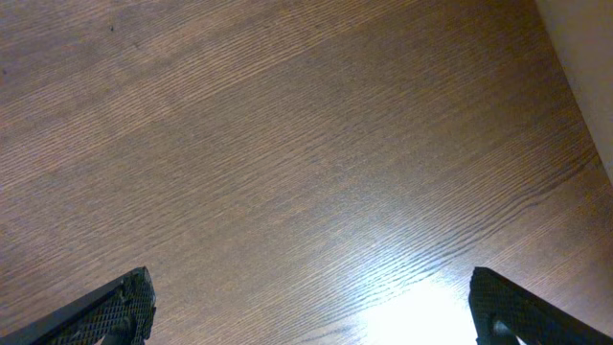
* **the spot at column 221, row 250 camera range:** 0.30 m
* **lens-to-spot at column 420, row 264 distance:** 0.33 m
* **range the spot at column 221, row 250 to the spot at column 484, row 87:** 0.34 m
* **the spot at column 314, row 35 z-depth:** 0.32 m
